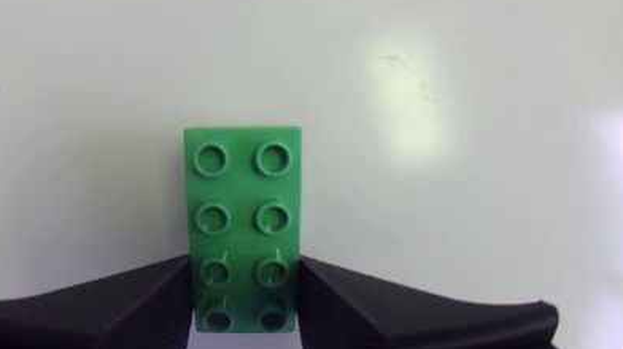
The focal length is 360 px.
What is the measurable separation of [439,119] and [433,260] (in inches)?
2.13

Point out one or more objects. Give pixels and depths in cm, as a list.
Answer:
- green brick (243, 195): 10.3 cm

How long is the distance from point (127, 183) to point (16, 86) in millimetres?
73

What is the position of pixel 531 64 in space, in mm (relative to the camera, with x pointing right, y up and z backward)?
(101, 47, -135)

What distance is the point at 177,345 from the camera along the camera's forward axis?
0.086 metres

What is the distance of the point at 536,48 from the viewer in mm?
135

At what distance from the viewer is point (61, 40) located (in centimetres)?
11.8

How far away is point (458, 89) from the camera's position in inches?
5.21

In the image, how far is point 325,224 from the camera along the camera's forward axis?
130mm

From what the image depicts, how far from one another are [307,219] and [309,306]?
41 mm

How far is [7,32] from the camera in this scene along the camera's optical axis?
0.114 m

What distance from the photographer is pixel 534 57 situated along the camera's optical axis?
13.5cm

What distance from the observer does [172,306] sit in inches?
3.17

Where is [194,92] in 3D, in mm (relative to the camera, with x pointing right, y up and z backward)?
(-42, 30, -124)

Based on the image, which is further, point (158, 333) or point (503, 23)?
point (503, 23)

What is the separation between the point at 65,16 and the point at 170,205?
0.313 ft

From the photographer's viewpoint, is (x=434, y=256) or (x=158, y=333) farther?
(x=434, y=256)
